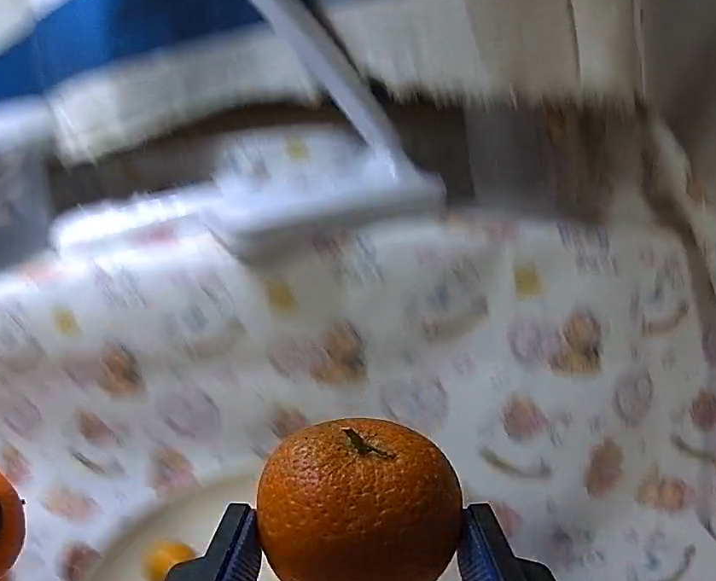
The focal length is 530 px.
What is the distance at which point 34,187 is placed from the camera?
0.976 feet

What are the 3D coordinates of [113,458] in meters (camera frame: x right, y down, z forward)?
(-0.160, 0.104, 0.302)

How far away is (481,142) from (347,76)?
0.280 ft

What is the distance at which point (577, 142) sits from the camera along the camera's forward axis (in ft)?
0.863

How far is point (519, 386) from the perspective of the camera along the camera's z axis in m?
0.273

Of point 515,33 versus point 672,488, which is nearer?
point 515,33

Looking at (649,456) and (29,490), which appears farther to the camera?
(29,490)

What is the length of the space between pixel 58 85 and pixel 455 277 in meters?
0.274

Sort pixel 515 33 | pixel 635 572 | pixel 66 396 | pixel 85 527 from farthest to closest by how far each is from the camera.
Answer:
pixel 66 396 → pixel 85 527 → pixel 635 572 → pixel 515 33

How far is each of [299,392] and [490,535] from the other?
20.3 cm

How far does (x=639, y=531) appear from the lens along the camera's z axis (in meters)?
0.258

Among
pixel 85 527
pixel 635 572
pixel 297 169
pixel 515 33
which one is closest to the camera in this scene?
pixel 515 33

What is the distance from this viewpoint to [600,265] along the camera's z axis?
26.9cm

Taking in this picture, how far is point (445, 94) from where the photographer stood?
23.0 cm

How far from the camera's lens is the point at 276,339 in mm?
280

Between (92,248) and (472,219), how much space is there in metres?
0.233

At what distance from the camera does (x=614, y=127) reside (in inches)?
11.81

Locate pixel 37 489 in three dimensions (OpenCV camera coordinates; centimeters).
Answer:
(-22.6, 12.9, 29.6)

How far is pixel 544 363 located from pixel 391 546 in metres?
0.203

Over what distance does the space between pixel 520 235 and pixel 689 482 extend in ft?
0.631

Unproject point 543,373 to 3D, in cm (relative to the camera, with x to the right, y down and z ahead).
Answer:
(10.1, 4.3, 27.1)

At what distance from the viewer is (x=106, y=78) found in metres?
0.274

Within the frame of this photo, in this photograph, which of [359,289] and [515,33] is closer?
[515,33]
